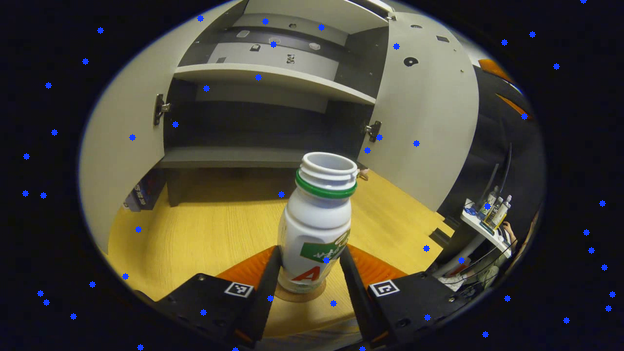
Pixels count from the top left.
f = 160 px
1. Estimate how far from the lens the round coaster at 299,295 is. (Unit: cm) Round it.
15
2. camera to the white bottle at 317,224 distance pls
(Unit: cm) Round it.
9
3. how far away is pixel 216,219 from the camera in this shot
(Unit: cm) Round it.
27
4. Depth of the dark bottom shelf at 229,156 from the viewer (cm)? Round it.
28
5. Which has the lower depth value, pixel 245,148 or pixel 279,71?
pixel 279,71
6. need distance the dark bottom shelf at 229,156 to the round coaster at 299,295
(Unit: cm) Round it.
30
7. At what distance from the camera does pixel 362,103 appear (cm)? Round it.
38
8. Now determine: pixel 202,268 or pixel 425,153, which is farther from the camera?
pixel 425,153
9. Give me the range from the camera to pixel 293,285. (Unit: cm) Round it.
13
